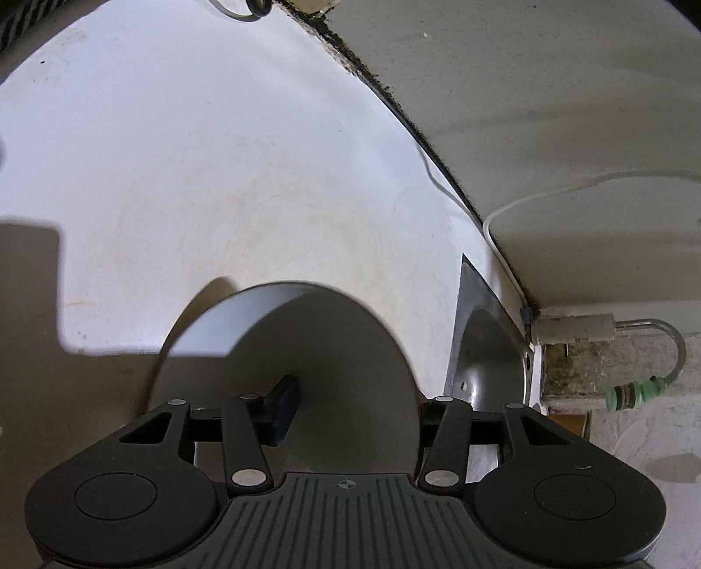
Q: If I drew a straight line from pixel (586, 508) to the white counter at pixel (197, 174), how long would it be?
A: 8.1 inches.
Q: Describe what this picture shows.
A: A black two-fingered gripper reaches over a round, pale container on a stained white counter, with a steel sink, a white cable and a curved tap-like pipe with green wrapping to the right.
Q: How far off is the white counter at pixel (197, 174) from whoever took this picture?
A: 6.2 inches.
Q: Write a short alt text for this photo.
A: A black gripper over a round white container on a worn white counter beside a metal sink.
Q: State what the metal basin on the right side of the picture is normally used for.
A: Washing dishes and hands
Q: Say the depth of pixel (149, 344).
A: 5.3 inches.
